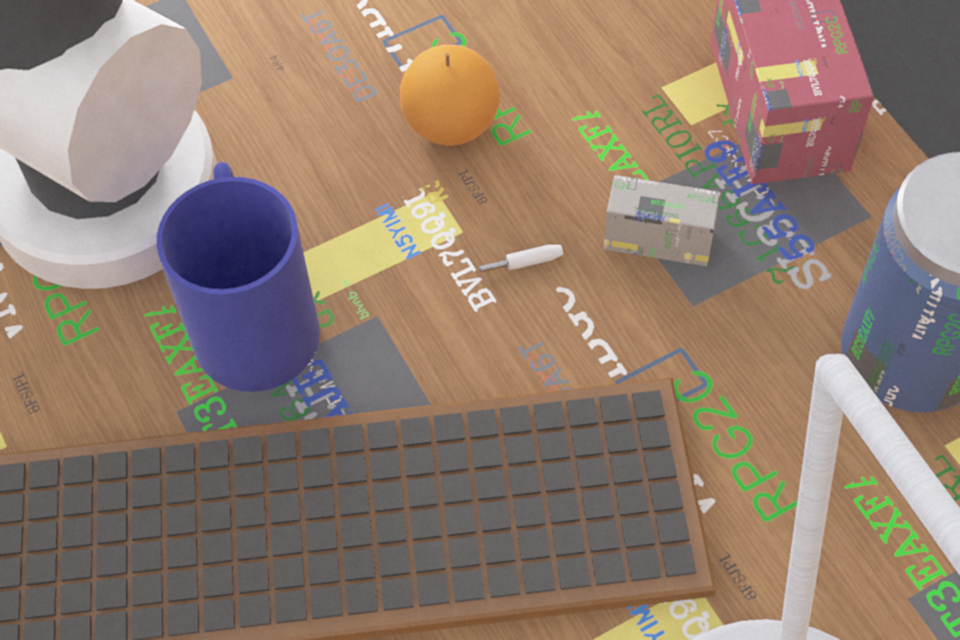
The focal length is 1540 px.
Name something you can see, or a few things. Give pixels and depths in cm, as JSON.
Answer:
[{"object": "plug", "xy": [526, 258], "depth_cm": 93.6}]

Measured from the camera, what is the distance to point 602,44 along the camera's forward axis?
1032 millimetres

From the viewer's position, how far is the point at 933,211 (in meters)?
0.779

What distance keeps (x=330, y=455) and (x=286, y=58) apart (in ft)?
1.000

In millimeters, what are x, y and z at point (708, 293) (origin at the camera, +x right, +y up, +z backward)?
(138, 16, -931)

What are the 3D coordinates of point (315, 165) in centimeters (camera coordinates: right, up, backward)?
(-10.5, 9.9, -98.6)

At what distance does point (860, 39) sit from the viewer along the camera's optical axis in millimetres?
2030

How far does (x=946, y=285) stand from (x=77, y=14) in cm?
46.6

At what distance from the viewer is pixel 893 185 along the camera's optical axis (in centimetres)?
96.8

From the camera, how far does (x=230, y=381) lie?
2.937ft

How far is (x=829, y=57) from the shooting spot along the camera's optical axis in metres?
0.925

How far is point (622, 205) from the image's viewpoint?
0.914 metres

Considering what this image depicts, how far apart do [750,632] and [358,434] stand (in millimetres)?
241

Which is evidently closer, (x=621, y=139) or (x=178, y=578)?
(x=178, y=578)

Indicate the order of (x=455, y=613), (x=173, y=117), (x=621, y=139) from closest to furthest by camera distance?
1. (x=455, y=613)
2. (x=173, y=117)
3. (x=621, y=139)

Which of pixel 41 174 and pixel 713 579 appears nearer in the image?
pixel 713 579

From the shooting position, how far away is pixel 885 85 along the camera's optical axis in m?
1.990

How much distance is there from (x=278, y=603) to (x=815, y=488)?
1.119 feet
